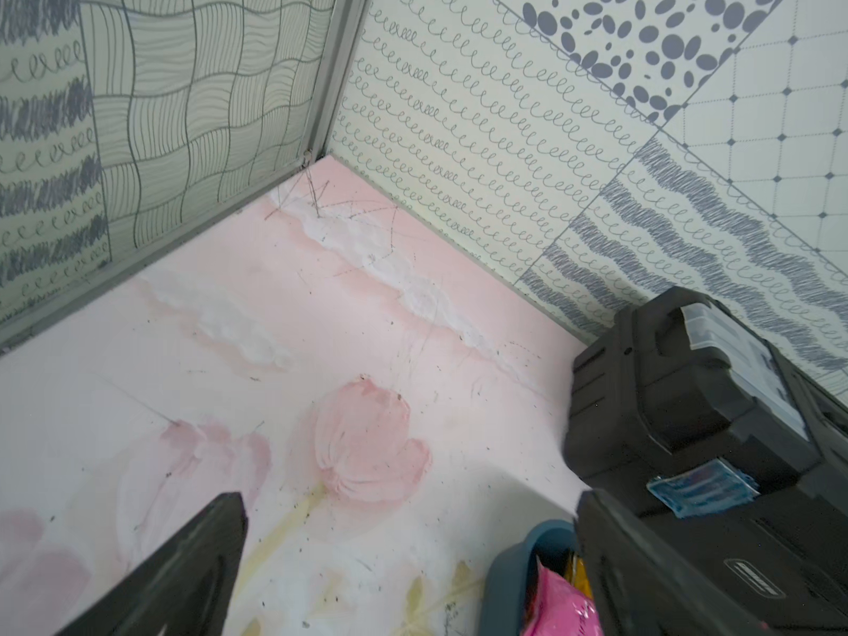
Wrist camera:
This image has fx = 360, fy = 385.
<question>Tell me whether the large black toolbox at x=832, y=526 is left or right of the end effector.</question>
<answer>right</answer>
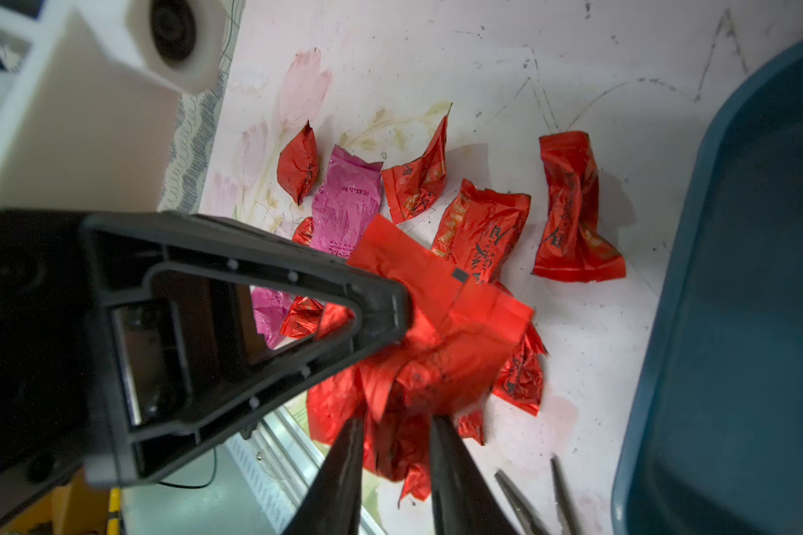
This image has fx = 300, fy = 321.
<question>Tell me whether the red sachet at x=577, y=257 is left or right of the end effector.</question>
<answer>right</answer>
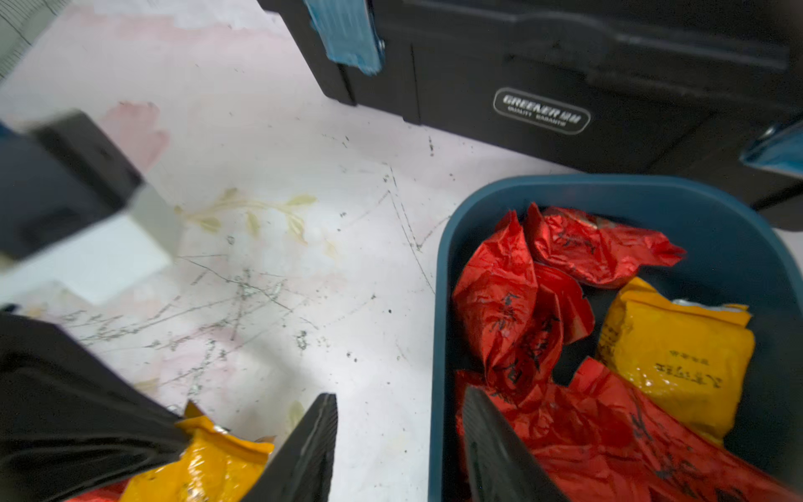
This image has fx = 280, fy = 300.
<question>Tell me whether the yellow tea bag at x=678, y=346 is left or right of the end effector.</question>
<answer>right</answer>
